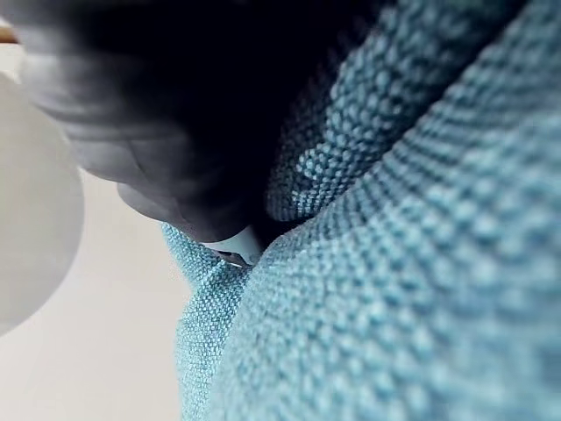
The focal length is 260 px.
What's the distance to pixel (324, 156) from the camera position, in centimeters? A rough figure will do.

Somewhere near 5 cm.

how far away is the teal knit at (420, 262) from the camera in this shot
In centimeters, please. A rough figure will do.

I'd say 3 cm.

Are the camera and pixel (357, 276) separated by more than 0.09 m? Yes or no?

no

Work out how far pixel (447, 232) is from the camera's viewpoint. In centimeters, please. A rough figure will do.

Its depth is about 3 cm.

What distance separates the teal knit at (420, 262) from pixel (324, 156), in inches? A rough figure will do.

~1 in

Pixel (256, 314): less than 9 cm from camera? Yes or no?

yes

